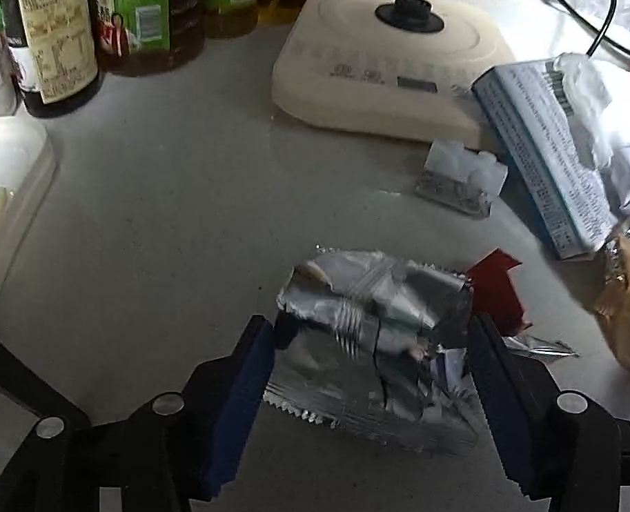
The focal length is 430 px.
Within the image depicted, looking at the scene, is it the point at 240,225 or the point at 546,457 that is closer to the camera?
the point at 546,457

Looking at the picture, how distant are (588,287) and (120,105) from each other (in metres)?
0.29

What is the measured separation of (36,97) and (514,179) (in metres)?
0.30

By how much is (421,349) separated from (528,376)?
0.04 m

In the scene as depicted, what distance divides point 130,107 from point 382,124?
15.9 centimetres

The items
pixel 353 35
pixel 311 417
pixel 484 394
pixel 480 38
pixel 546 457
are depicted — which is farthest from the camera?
pixel 480 38

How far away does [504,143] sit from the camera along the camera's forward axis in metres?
0.20

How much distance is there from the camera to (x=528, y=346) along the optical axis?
162 millimetres

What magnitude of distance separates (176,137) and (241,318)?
0.393 ft

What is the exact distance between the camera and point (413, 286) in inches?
4.93

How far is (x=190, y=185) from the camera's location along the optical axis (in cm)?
20.5

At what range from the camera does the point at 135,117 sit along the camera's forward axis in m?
0.23

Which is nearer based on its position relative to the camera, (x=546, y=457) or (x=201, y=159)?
(x=546, y=457)

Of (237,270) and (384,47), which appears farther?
(384,47)

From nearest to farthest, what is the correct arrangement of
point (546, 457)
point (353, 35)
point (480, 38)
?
point (546, 457), point (353, 35), point (480, 38)

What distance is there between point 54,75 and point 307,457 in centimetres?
24.7

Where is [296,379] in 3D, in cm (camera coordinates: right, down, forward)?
(-0.7, 3.9, 13.2)

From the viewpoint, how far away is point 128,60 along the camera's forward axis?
0.25m

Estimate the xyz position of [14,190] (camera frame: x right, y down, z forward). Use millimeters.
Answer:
(-152, -28, 172)

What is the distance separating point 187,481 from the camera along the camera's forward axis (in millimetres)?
68

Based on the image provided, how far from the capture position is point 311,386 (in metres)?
0.13

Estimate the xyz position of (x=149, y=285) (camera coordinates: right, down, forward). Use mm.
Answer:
(-70, 13, 170)

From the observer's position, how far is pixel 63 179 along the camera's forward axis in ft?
0.66
